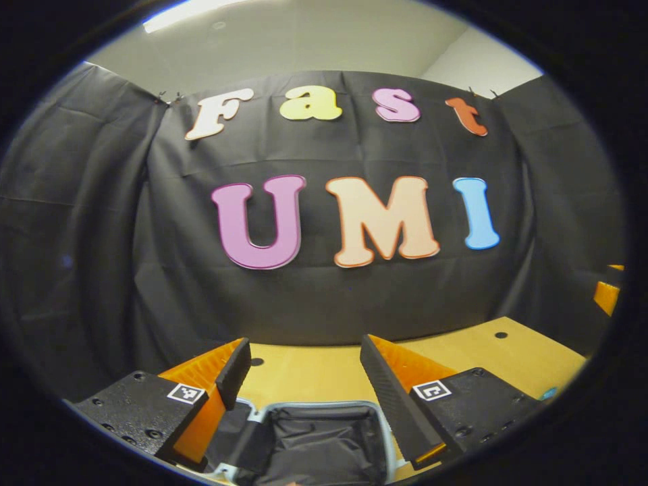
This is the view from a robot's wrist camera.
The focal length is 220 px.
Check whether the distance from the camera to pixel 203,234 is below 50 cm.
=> No.
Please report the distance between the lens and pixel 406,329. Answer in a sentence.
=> Pixel 406,329 sits about 65.4 cm away.
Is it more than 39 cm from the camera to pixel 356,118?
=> Yes.
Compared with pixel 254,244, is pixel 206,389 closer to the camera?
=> Yes.
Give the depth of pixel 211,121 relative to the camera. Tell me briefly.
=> Looks like 67.3 cm.
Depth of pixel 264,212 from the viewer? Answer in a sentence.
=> It's 65.4 cm away.
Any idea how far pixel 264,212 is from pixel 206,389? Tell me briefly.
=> Best guess: 63.5 cm.
